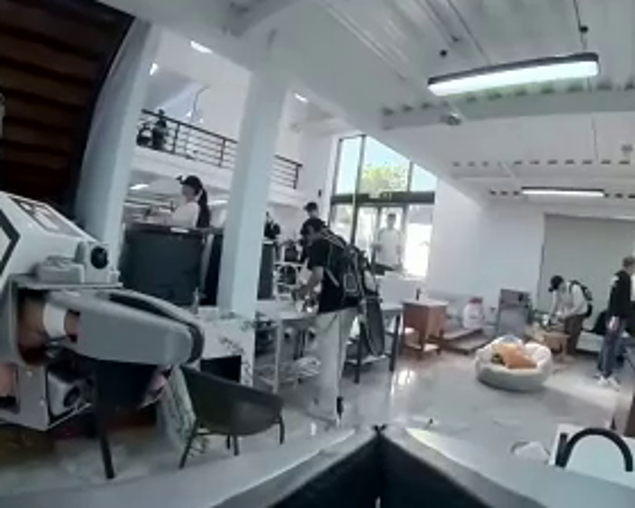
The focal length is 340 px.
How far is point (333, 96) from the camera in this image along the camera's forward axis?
3180mm

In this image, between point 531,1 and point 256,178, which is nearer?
point 531,1

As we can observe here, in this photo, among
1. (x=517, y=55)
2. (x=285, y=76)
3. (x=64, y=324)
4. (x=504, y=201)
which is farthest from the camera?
(x=504, y=201)

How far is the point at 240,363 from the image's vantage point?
2146 millimetres

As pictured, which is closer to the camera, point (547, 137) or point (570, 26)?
point (570, 26)

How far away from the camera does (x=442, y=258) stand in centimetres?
582.0

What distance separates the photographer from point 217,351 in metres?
2.020

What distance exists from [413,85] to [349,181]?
8.962ft

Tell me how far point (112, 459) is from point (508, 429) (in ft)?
9.655

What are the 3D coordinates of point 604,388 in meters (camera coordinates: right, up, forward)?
(3.741, -1.835, 3.414)

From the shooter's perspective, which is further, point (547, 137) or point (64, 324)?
point (547, 137)

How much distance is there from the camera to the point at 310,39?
2.671m

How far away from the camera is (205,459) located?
6.120ft

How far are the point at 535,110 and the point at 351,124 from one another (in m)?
1.861

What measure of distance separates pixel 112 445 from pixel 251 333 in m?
1.117

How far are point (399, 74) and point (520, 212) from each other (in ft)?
11.513

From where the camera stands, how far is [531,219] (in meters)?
4.902

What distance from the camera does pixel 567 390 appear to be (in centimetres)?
339.2

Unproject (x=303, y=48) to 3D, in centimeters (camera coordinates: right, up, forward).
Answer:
(-16.7, 182.7, 282.7)

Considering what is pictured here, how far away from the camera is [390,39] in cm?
244.3

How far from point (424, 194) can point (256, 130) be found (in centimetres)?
343.5

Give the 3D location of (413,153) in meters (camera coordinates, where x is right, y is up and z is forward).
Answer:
(1.270, 1.369, 4.406)

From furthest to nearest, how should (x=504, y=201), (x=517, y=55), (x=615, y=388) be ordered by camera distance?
(x=504, y=201) → (x=615, y=388) → (x=517, y=55)
